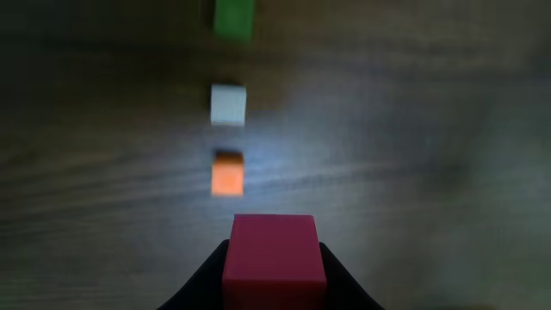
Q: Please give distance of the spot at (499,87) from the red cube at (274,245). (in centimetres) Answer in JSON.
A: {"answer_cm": 29.2}
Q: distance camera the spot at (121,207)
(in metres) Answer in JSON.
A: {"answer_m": 0.247}
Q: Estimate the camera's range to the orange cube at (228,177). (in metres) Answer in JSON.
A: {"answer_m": 0.222}
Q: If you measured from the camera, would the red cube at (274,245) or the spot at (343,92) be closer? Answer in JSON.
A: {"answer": "red cube at (274,245)"}
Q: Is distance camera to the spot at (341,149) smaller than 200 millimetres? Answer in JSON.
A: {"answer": false}
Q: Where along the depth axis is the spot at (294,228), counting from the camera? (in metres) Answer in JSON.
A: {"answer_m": 0.085}
